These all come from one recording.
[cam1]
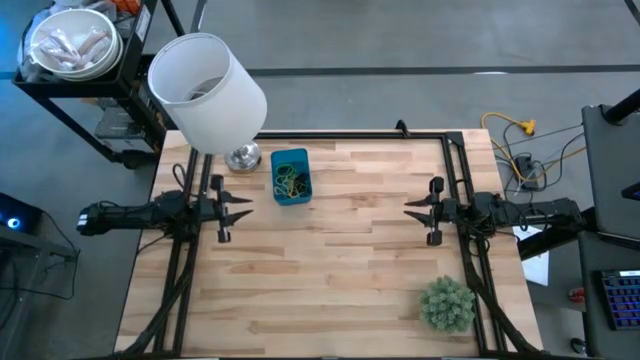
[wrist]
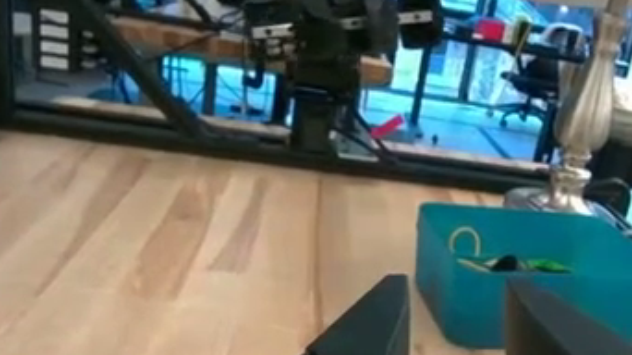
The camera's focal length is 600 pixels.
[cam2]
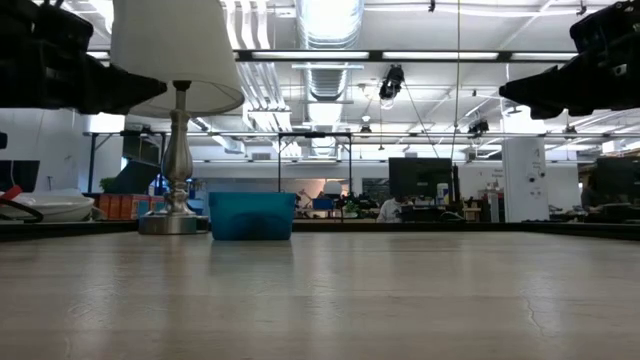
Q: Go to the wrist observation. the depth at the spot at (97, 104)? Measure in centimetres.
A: The spot at (97, 104) appears at a camera distance of 84.2 centimetres.
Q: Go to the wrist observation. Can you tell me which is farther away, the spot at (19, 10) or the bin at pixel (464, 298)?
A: Comparing how far the spot at (19, 10) and the bin at pixel (464, 298) are from the camera, the farther is the spot at (19, 10).
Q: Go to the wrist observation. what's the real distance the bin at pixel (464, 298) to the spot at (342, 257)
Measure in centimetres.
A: The bin at pixel (464, 298) and the spot at (342, 257) are 15.3 centimetres apart.
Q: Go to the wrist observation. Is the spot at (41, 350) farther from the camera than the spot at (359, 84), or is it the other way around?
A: Looking at the spot at (41, 350) and the spot at (359, 84), the one further back is the spot at (359, 84).
